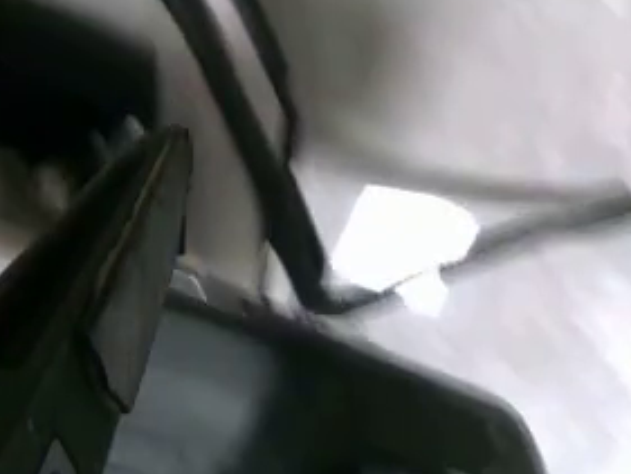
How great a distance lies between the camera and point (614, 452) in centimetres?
90.1

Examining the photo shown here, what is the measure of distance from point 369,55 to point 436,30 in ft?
0.25

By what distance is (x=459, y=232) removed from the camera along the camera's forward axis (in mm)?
819

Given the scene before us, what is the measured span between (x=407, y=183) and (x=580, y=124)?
200 millimetres

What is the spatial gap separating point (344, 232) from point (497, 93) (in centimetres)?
23.0

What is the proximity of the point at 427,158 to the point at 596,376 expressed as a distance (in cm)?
34.2

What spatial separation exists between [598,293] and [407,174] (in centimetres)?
26.7

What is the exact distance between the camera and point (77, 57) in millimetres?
507

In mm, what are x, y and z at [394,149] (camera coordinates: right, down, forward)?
(87, -96, 791)

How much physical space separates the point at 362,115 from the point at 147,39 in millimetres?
324

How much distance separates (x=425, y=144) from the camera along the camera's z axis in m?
0.79

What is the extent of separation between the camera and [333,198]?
81.9cm

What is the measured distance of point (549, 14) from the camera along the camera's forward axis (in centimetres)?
72.2

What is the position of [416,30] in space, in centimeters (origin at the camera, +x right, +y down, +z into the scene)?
(10.6, -21.5, 74.0)

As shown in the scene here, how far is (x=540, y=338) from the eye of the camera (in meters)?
0.85

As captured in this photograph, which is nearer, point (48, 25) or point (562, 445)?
point (48, 25)

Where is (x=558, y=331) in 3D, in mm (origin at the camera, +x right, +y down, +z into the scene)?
(288, 112, 849)

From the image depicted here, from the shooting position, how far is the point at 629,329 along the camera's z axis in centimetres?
83.9

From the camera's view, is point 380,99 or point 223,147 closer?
point 223,147

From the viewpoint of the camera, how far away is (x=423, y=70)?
29.76 inches
